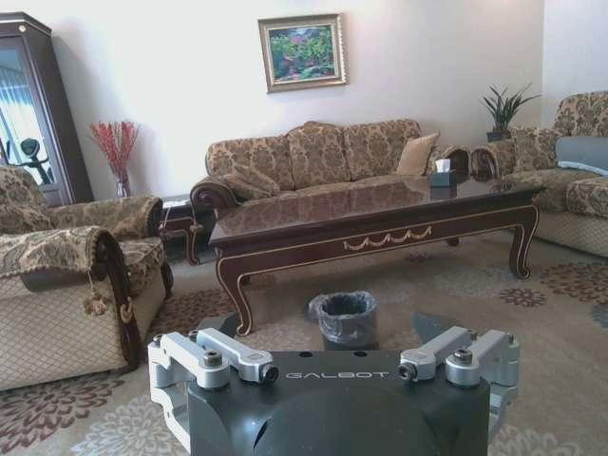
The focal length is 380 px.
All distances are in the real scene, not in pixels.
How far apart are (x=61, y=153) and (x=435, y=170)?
3.058 meters

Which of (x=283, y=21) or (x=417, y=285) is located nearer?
(x=417, y=285)

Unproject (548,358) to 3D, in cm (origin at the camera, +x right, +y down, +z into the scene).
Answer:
(89.3, 46.2, 136.7)

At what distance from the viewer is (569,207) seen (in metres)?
2.198

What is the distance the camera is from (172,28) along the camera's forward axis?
10.947 ft

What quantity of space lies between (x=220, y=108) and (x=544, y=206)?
282.2 centimetres

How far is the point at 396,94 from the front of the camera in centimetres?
380.6

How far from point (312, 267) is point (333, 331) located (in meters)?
1.290

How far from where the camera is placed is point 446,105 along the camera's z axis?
3905 millimetres

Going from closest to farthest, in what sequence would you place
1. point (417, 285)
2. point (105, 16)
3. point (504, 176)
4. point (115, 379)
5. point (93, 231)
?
point (93, 231) < point (115, 379) < point (417, 285) < point (504, 176) < point (105, 16)

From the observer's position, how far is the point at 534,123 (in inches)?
157.67

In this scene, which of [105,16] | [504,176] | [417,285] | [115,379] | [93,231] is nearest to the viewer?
[93,231]

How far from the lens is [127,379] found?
1590 mm

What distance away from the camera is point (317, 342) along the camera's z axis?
5.530 ft

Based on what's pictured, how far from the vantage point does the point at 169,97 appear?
11.403 ft

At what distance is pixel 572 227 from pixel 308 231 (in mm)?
1665

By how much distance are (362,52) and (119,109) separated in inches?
93.64

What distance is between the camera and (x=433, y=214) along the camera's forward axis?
1855 millimetres

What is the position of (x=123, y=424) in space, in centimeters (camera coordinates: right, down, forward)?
(-65.3, 68.2, 132.3)

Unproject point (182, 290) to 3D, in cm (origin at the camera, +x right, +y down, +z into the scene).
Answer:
(-83.7, 38.9, 254.0)

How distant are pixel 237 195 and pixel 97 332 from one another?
1637 millimetres

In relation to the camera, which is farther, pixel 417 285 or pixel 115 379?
pixel 417 285
